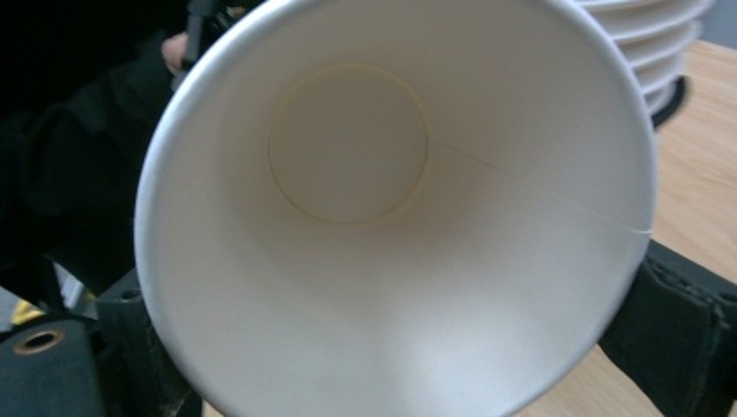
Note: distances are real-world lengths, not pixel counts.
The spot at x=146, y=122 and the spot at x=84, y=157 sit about 8 cm from each other.
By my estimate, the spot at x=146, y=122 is 31 cm from the camera.
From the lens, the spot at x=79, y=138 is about 32 cm away.
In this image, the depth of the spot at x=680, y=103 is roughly 16 cm.
